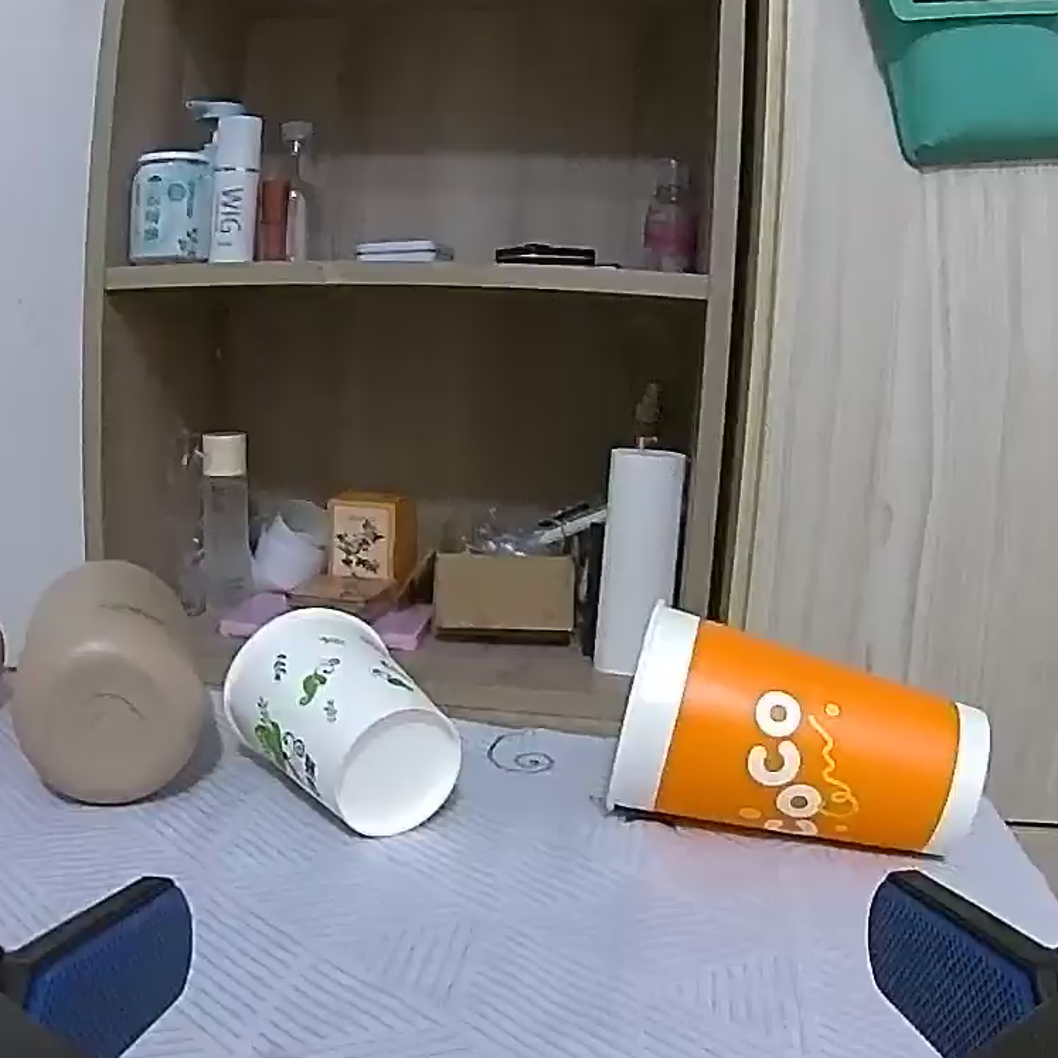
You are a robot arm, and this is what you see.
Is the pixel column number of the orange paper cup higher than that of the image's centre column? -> Yes
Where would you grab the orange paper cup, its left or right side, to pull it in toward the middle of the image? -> Left
